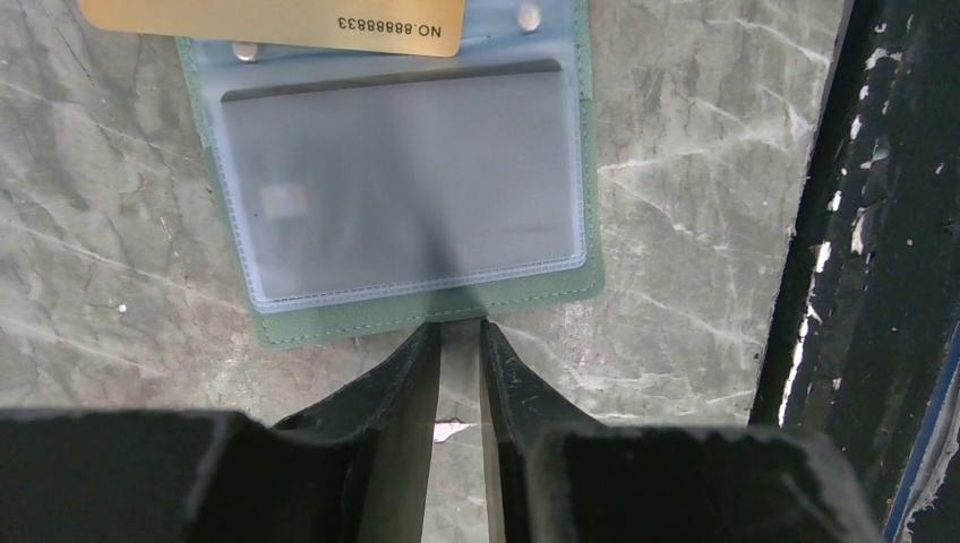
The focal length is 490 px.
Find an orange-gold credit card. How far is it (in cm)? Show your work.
Location: (411, 27)
Endpoints: (100, 28), (461, 28)
Size in the image = 461 - 100 = 361 px
Actual size ≈ 8.2 cm
Depth = focal length × actual size / size in the image = 490 × 8.2 / 361 = 11.1 cm
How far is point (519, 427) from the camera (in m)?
0.072
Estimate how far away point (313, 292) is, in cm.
14.2
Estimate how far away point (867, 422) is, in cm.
18.3
